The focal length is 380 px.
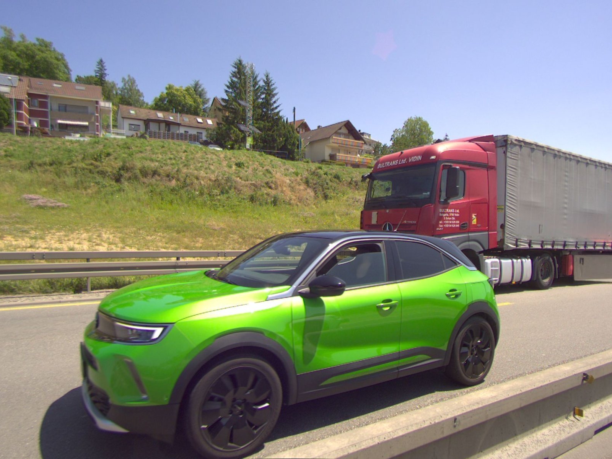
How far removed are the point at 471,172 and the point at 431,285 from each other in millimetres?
6173

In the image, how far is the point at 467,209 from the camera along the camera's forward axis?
30.1ft

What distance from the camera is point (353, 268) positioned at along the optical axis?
4.62m

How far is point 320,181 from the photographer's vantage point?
42.4 m

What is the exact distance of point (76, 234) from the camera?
16754mm

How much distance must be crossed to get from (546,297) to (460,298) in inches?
271

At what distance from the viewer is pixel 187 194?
28803 millimetres

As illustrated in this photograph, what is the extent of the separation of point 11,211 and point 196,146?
61.6 ft

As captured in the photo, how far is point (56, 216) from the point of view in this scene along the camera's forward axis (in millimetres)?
19735

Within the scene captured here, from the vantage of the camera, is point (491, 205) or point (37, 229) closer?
point (491, 205)

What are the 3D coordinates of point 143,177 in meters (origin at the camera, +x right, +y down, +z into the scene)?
(-13.31, -4.10, 30.38)

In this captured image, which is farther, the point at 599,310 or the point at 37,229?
the point at 37,229

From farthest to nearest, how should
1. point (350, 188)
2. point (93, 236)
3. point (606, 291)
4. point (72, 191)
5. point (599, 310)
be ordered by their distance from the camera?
point (350, 188)
point (72, 191)
point (93, 236)
point (606, 291)
point (599, 310)

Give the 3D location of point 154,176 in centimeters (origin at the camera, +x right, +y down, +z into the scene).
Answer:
(-1256, -419, 3083)

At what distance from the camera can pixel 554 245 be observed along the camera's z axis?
1148 centimetres

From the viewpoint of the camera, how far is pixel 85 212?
71.6 ft

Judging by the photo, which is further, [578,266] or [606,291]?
[578,266]

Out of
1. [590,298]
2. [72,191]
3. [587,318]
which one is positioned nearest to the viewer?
[587,318]

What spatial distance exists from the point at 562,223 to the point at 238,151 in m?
32.1

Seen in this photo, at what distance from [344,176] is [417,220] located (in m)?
38.5

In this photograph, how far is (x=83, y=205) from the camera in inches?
924

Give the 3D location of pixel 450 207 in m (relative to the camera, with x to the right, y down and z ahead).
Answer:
(3.37, -0.50, 8.92)

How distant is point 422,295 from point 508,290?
4.64 ft
